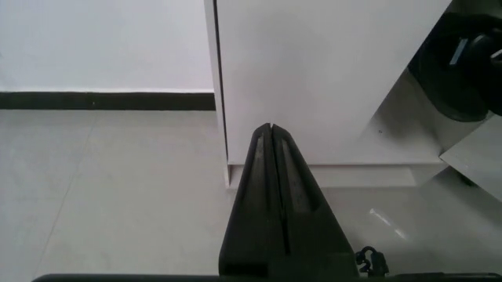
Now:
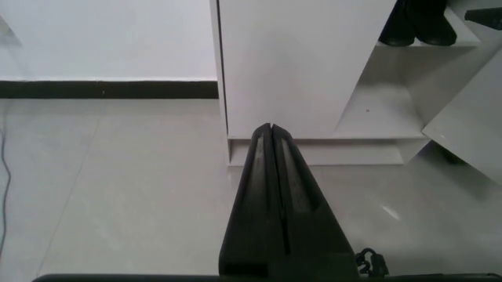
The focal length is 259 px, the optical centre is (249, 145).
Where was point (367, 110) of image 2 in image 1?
[380, 132]
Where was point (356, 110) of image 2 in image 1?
[368, 132]
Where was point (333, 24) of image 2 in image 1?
[351, 52]
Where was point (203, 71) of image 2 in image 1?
[200, 82]
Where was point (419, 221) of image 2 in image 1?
[432, 252]
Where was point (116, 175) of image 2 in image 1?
[106, 196]
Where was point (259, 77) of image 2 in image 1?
[261, 106]
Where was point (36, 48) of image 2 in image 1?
[17, 58]
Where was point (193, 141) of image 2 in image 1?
[189, 158]
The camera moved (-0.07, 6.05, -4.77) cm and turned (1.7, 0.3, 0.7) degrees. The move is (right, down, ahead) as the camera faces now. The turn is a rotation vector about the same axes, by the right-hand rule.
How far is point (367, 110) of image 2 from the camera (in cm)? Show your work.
Same point in image 1: (380, 132)
Lens distortion: small
With the camera's turn undone = (380, 132) rotated by (-1.7, -0.3, -0.7) degrees = (378, 138)
Shift in y = 138 - 110 = 28 px
Pixels from centre = 138 - 145 = -7 px
Depth = (focal length * move down - pixels from centre * move ahead) / shift = (259 * 6.05 - (-7) * (-4.77)) / 28 = (1566.95 - 33.39) / 28 = 1533.56 / 28 = 54.8 cm
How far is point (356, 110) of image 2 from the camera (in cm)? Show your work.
Same point in image 1: (368, 132)
Lens distortion: small
With the camera's turn undone = (368, 132) rotated by (-1.7, -0.3, -0.7) degrees = (366, 138)
Shift in y = 138 - 110 = 28 px
Pixels from centre = 138 - 145 = -7 px
Depth = (focal length * move down - pixels from centre * move ahead) / shift = (259 * 6.05 - (-7) * (-4.77)) / 28 = (1566.95 - 33.39) / 28 = 1533.56 / 28 = 54.8 cm
